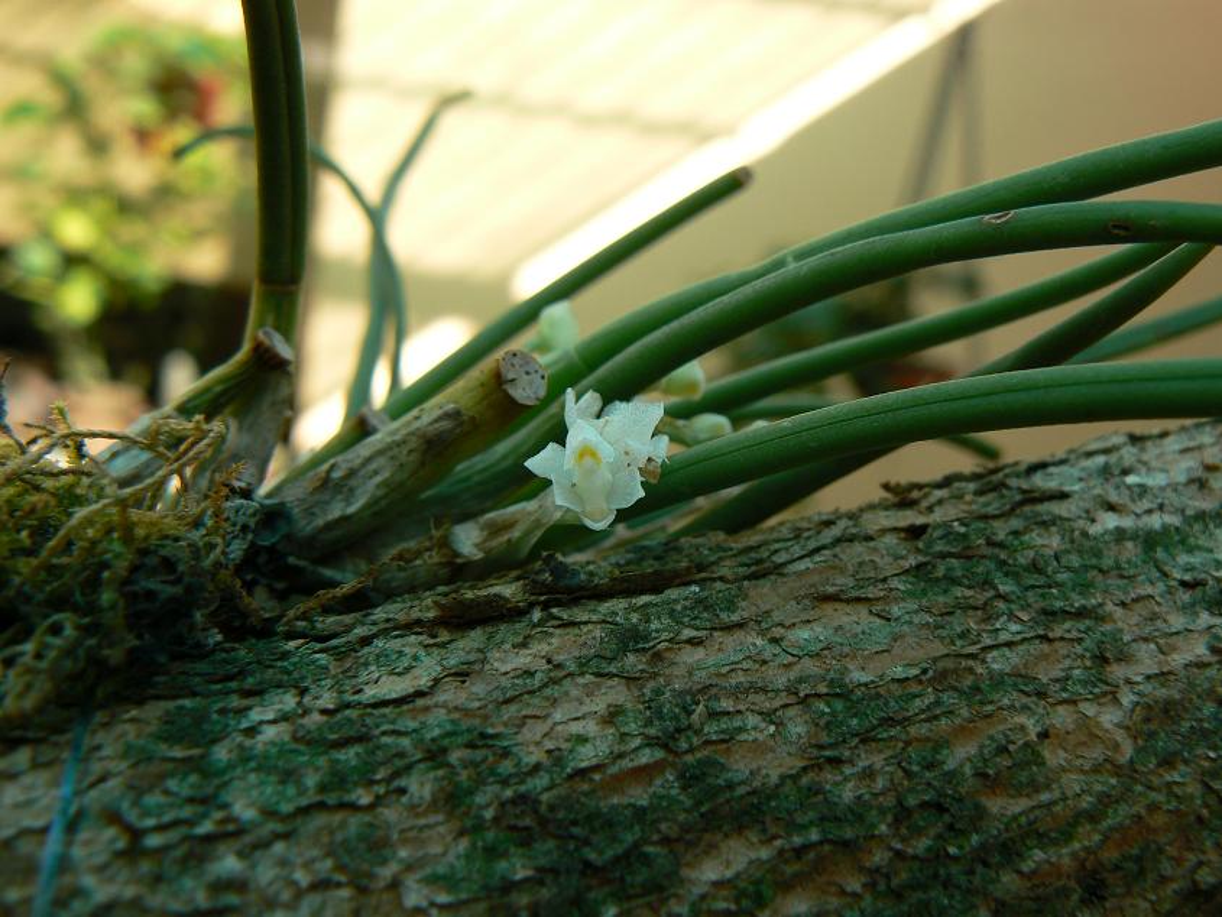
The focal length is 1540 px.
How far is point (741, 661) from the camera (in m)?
0.110
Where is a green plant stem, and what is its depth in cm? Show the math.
Position in the image: (1008, 362)
Edge pixels: (683, 531), (1208, 249)
Apparent span = sqrt((1208 - 683)**2 + (531 - 249)**2) = 596 px
Actual span ~ 4.8 cm
Distance from the camera = focal length * actual span / apparent span = 1540 * 4.8 / 596 = 12.4 cm
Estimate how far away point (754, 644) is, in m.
0.111
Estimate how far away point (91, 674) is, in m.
0.100
